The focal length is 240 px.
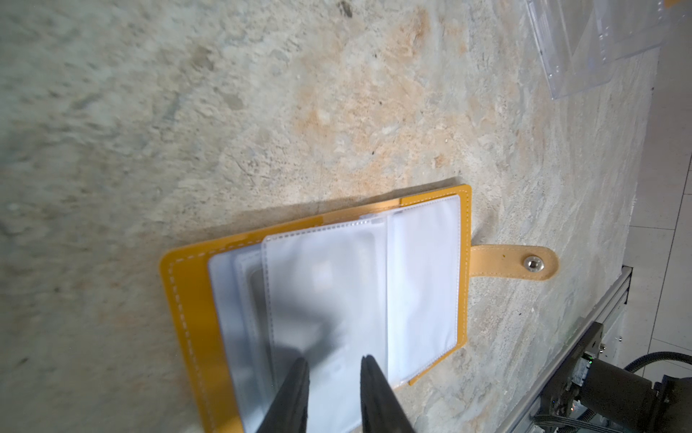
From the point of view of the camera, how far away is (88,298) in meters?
0.065

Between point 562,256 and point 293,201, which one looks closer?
point 293,201

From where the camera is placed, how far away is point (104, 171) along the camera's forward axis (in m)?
0.064

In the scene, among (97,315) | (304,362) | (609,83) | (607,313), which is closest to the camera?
(97,315)

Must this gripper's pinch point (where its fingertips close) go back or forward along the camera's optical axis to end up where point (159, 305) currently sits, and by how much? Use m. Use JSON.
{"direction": "back", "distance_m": 0.021}

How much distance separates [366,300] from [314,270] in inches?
1.32

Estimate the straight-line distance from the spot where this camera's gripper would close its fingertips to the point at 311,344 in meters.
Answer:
0.013

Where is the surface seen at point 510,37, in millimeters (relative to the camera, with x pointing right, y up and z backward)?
(112, 114, -155)

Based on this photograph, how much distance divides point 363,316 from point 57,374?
0.102 metres

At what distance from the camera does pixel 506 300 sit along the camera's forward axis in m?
0.209

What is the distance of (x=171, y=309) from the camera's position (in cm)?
7.5

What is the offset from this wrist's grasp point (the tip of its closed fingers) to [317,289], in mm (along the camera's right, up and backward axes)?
(-8, 26, -4)

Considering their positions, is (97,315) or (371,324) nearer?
(97,315)

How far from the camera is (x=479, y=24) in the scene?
136mm

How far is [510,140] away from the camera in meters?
0.173

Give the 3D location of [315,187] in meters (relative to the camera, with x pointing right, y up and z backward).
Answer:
(-0.008, 0.015, -0.096)

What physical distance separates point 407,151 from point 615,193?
1.432 feet

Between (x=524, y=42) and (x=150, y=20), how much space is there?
21.4cm

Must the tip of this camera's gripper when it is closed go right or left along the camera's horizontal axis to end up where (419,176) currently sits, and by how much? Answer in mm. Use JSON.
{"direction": "right", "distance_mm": 44}

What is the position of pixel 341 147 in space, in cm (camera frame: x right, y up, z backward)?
(0.2, 3.1, -10.0)

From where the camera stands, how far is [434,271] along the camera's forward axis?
141 millimetres

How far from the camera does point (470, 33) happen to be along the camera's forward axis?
13.3 centimetres

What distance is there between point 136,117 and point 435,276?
14.8cm

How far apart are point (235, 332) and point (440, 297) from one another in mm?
118

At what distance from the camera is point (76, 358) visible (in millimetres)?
66

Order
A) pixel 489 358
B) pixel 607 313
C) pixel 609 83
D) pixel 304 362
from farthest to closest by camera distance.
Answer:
pixel 607 313, pixel 609 83, pixel 489 358, pixel 304 362

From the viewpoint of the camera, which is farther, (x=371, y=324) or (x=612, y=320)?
(x=612, y=320)
